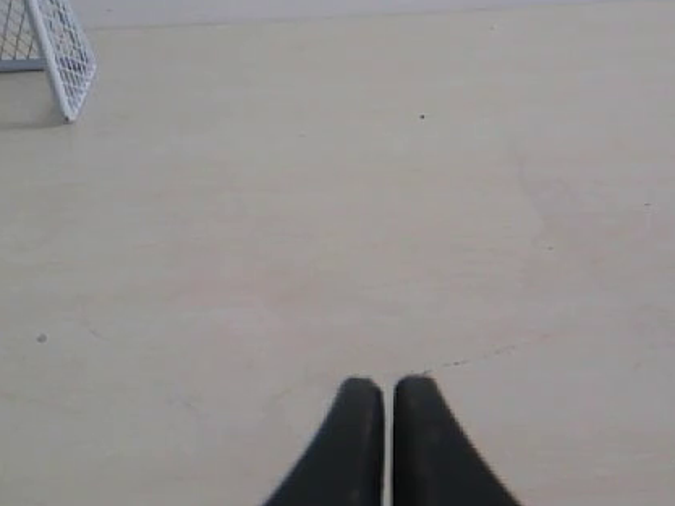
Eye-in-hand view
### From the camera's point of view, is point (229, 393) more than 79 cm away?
no

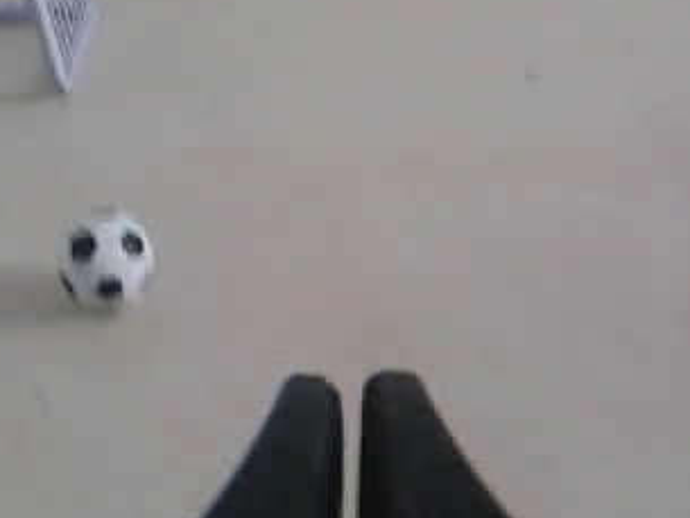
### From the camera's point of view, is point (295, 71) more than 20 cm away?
yes

